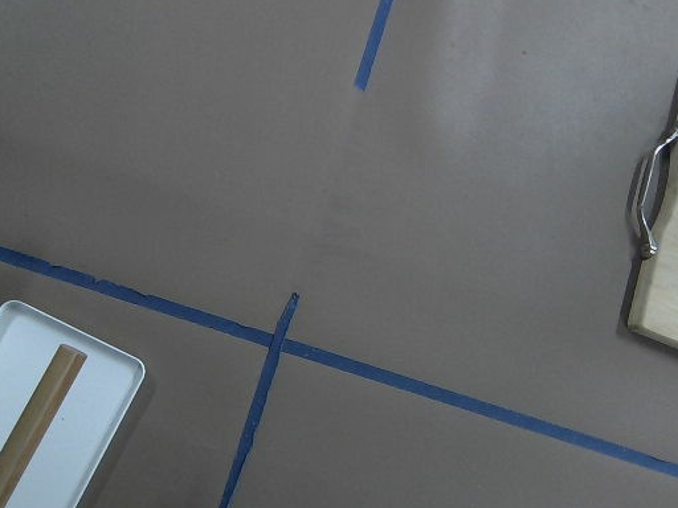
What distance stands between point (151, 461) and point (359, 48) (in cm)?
34.3

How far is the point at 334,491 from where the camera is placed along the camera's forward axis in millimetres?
430

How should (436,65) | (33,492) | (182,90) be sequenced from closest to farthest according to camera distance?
(33,492) < (182,90) < (436,65)

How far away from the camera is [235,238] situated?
445 mm

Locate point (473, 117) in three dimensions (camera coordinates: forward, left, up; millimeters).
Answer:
(495, -106, 109)

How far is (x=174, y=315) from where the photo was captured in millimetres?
429

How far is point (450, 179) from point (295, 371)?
18.9 cm

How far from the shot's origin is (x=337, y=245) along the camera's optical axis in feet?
1.504

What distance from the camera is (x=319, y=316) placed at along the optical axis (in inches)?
17.61

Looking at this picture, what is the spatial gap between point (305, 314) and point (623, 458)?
263 millimetres

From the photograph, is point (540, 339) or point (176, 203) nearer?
point (176, 203)

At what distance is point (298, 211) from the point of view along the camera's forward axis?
45.7 centimetres

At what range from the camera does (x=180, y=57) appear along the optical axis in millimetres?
459

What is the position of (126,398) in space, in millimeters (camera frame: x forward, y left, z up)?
(413, 145, -99)

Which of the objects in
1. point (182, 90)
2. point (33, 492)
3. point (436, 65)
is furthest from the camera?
point (436, 65)

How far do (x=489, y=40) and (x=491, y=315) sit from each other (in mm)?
224

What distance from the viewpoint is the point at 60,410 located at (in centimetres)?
40.5

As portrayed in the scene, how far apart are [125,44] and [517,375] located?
383 mm

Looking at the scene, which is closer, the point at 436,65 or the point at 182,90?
the point at 182,90

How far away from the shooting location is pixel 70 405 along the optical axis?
1.333 feet

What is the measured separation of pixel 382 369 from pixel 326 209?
0.409ft

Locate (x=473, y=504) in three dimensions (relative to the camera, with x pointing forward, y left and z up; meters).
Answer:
(0.446, -0.096, -0.180)
